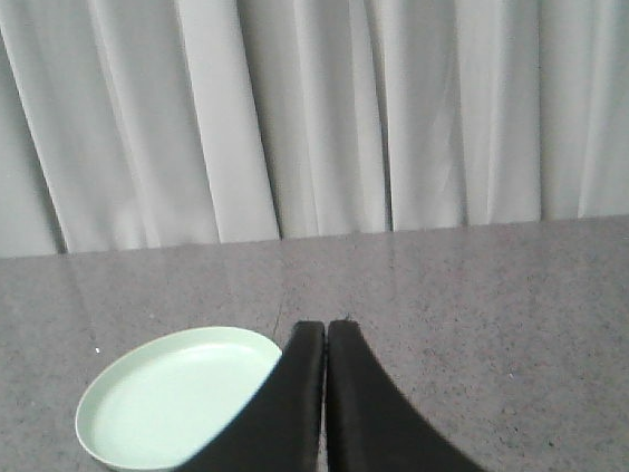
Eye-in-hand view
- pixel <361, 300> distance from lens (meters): 0.618
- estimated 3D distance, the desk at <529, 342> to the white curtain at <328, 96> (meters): 0.427
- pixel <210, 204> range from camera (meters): 0.812
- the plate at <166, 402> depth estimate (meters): 0.497
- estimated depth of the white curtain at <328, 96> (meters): 0.767
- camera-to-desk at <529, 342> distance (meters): 0.523
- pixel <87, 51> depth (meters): 0.755
